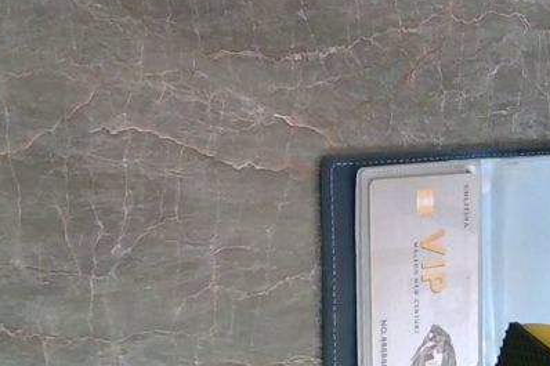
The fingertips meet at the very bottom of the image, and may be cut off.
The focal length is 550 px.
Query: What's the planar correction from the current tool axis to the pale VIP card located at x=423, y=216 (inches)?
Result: The gripper should go 3 in right and 2 in down.
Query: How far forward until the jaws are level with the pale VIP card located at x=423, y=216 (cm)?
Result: It's 12 cm.
